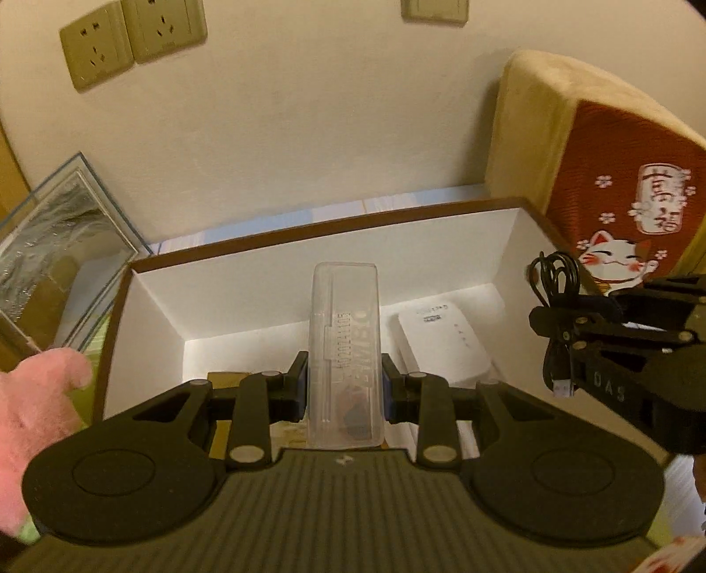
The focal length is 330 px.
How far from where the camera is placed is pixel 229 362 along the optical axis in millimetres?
292

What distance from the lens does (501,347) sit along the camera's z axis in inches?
11.25

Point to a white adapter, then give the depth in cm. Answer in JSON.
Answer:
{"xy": [441, 348], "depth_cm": 24.3}

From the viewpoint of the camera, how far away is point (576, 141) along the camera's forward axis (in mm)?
188

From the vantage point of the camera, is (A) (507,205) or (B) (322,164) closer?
(A) (507,205)

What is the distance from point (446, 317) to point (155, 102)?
37.6cm

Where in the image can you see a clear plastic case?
(345,352)

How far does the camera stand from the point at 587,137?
0.183 meters

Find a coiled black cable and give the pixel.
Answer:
(554, 277)

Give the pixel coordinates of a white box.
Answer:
(324, 255)

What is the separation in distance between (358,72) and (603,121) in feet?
0.858

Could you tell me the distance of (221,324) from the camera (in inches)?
11.61

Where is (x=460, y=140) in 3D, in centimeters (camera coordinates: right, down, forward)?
(16.2, -19.5, 40.8)

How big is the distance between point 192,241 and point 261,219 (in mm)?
101

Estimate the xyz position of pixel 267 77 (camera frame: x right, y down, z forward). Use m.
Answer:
(-0.083, -0.222, 0.303)

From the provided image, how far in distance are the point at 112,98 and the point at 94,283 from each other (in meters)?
0.219

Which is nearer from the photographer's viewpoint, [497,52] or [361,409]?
[361,409]

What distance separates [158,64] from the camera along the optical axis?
25.3 cm

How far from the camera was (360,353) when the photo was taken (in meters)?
0.132

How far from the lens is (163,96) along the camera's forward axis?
28.2 cm

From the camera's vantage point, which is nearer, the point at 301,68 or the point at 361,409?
the point at 361,409
